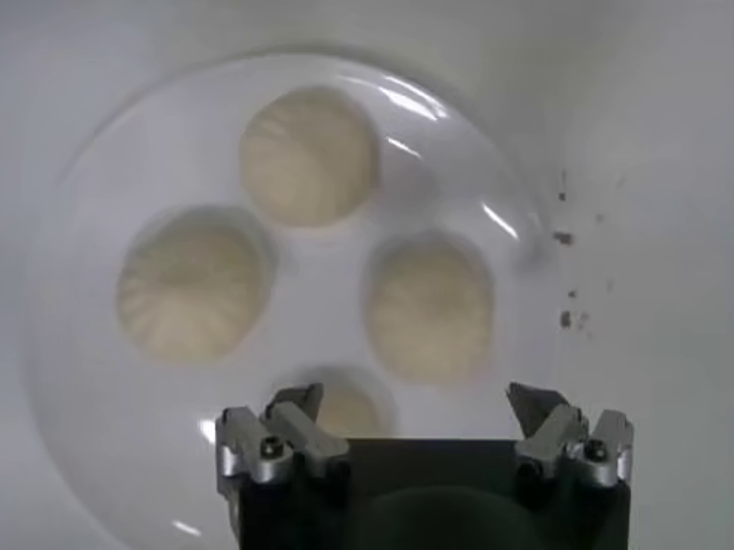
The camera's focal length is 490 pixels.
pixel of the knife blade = Knife blade not found
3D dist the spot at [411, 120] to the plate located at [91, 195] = 189 mm
